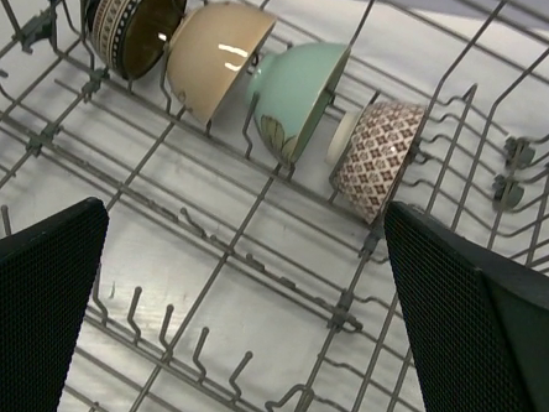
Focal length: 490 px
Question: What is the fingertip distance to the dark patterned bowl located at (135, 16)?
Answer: 294 mm

